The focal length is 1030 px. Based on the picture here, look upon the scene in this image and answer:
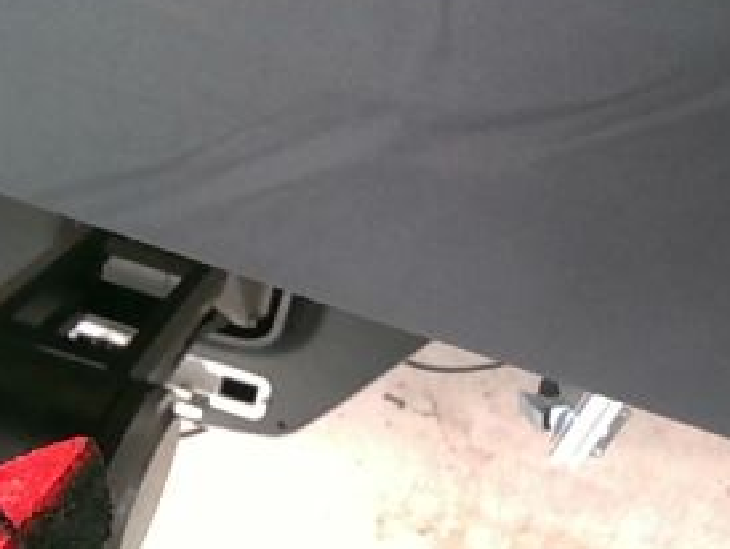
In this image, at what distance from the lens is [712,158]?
9.74 inches

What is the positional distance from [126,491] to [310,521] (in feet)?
3.466

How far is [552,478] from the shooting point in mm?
1451

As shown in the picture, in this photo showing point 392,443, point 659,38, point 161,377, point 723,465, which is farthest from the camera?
point 392,443

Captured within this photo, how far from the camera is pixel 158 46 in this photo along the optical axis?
26.1 centimetres

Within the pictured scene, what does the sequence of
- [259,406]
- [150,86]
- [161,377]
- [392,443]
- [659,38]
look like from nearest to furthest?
[659,38]
[150,86]
[161,377]
[259,406]
[392,443]

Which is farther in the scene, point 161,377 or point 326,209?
point 161,377

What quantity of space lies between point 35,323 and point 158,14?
0.528 meters

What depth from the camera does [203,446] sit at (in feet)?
5.067

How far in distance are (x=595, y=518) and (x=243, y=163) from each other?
131.6 cm

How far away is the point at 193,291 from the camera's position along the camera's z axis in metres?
0.793

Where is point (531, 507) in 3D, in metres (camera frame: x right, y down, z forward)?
(0.244, 0.338, 1.492)

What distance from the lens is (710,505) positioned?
142.7cm

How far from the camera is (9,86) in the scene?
0.902ft

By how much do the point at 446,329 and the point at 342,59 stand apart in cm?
8.4

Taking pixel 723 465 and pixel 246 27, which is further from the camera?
pixel 723 465

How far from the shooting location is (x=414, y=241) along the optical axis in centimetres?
27.9

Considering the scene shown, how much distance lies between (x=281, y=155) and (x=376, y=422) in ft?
3.961

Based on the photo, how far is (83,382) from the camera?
1.940ft

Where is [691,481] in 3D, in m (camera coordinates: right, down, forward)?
(0.458, 0.291, 1.407)

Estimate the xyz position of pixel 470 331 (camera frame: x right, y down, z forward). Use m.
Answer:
(0.030, 0.016, 0.293)

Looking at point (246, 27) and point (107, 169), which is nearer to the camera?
point (246, 27)

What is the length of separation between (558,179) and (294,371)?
804mm
